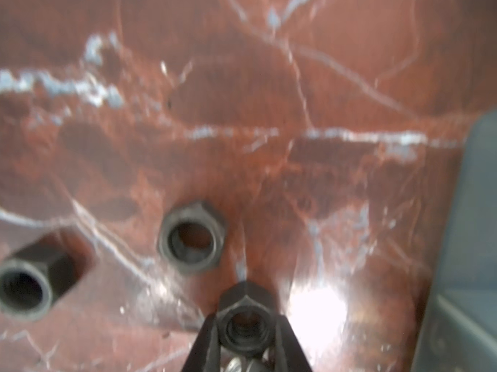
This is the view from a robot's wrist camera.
**Is the black nut at 186,231 at a distance of less than 1 in from the tips of the gripper fingers? Write 1 for yes and 0 for no.**
0

**Please tell me the depth of the bigger silver nut at 254,339 as seen from the camera. Answer in inches. A rough figure will do.**
3 in.

